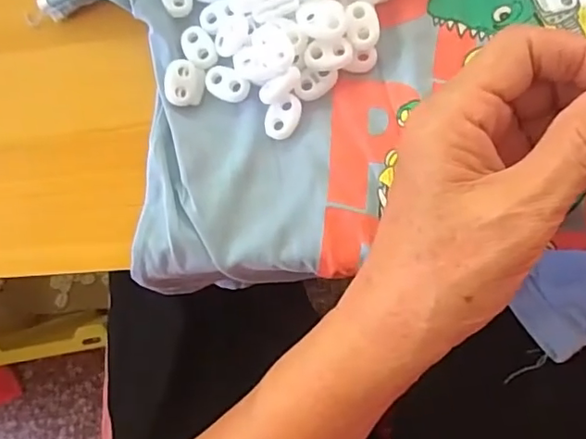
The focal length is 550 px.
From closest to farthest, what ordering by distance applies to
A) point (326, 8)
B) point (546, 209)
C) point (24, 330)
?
point (546, 209) < point (326, 8) < point (24, 330)

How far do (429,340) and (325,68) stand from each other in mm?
131

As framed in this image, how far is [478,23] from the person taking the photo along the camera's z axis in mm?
257

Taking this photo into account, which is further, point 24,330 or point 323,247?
point 24,330

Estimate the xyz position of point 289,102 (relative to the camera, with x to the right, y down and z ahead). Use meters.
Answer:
(-0.002, -0.056, 0.260)

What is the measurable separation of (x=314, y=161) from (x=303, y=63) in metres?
0.047

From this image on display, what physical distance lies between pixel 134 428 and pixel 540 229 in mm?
322

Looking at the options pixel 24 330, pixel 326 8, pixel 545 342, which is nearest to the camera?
pixel 326 8

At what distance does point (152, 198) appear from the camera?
26.4cm

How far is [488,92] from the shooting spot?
191 mm

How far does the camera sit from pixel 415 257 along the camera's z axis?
0.638 feet

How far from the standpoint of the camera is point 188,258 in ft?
0.865

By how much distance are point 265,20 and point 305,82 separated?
1.38 inches

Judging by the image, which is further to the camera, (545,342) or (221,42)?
(545,342)

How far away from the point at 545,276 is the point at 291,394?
0.225 meters

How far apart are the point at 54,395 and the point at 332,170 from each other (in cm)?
73.2

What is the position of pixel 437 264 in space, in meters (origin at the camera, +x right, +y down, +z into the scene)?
(0.049, 0.015, 0.190)

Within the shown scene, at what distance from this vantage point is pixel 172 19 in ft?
0.883

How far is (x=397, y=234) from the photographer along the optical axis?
0.659ft

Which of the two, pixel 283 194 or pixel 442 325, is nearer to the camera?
pixel 442 325

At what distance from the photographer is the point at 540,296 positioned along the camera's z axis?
363 mm

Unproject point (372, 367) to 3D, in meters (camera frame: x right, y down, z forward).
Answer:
(0.029, 0.054, 0.205)

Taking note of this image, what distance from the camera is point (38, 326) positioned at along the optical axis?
78.4 cm
